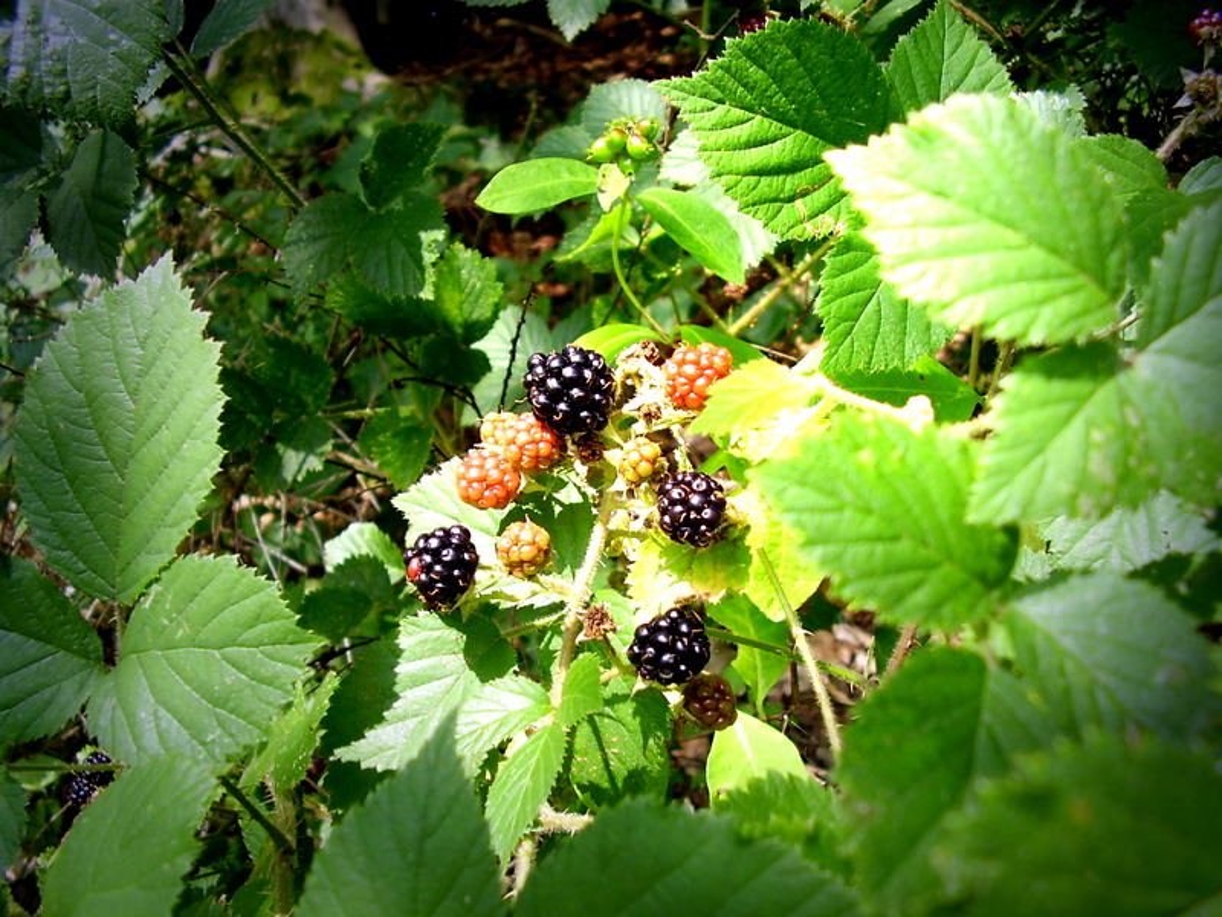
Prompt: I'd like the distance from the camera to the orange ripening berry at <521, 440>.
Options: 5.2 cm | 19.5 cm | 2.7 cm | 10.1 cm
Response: 19.5 cm

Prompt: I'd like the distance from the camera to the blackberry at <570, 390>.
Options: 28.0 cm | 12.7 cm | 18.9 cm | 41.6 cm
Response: 18.9 cm

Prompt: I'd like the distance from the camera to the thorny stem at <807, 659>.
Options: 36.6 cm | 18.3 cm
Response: 18.3 cm

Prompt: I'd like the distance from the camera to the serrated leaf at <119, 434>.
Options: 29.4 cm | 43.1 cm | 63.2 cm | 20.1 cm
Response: 20.1 cm

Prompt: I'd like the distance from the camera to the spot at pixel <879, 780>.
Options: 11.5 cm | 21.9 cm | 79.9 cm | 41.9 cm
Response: 11.5 cm

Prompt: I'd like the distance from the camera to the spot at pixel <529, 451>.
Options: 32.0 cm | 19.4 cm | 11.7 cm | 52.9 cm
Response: 19.4 cm

